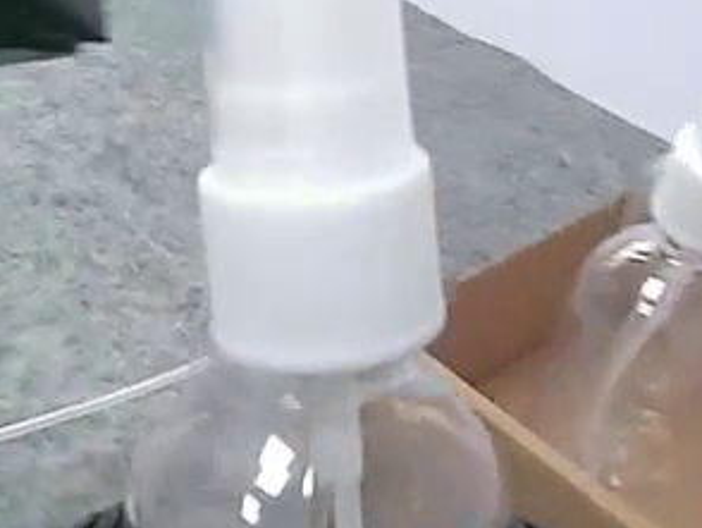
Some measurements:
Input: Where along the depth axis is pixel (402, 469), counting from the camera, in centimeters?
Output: approximately 10.9 centimeters
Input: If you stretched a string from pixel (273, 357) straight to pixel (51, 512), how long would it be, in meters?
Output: approximately 0.182 meters
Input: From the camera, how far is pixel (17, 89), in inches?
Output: approximately 16.8 inches
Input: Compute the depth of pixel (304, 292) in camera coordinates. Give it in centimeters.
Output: approximately 9.9 centimeters
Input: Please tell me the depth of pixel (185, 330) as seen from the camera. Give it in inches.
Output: approximately 13.0 inches
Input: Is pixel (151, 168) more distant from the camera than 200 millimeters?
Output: yes
